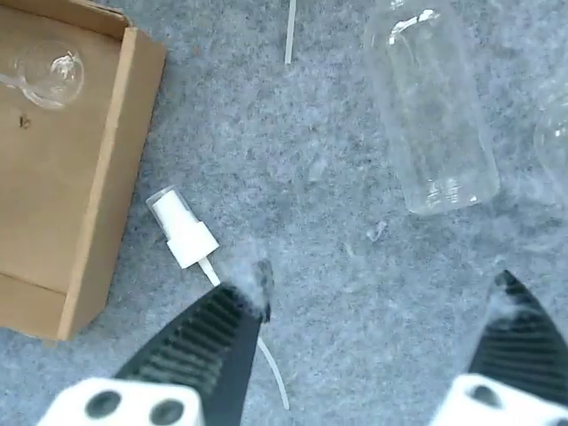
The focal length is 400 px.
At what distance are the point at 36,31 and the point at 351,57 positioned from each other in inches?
6.53

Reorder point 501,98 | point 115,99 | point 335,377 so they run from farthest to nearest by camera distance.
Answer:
point 335,377
point 501,98
point 115,99

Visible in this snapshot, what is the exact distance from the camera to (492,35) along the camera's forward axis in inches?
7.79

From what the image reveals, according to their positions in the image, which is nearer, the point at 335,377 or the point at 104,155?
the point at 104,155

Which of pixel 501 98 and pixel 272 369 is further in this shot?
pixel 272 369

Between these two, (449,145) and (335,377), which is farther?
(335,377)

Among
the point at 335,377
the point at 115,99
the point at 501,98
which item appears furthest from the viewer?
the point at 335,377

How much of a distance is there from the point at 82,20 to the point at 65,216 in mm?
103

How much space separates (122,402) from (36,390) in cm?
22.5

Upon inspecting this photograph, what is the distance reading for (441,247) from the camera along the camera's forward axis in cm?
21.6

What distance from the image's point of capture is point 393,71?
203 millimetres

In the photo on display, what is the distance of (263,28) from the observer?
0.20 metres

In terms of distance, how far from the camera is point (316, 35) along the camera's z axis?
0.20 metres

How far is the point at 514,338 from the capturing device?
89mm

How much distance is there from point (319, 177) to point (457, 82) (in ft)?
0.27

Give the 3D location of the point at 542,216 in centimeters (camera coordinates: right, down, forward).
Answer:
(13.5, 0.2, 20.9)

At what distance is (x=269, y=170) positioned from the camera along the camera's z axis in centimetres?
21.5

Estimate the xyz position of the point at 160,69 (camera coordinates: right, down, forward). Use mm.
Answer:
(-63, -73, 204)

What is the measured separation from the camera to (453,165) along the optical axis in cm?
20.8

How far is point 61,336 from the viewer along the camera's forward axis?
192 millimetres

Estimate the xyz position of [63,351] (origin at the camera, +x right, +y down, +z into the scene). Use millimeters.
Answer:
(-132, 84, 241)

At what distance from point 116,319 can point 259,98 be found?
151mm

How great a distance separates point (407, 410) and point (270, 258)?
12.0 centimetres
